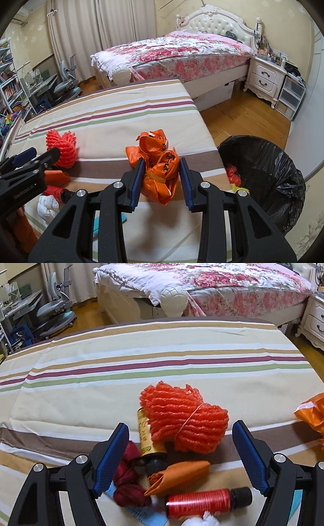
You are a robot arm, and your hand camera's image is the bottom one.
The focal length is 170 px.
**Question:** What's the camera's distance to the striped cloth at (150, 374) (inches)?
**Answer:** I'd say 9.1 inches.

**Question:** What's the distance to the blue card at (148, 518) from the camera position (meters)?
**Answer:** I'd say 0.120 meters.

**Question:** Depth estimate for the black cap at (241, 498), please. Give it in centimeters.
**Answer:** About 10.5 centimeters.

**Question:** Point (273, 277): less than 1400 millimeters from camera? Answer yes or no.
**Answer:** yes

